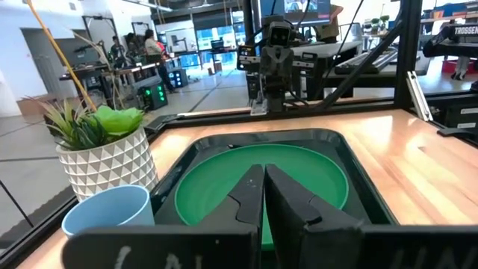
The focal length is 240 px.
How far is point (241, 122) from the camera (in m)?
0.762
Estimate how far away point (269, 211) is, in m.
0.096
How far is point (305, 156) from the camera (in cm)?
43.8
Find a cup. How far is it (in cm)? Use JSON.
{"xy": [118, 206], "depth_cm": 27.3}
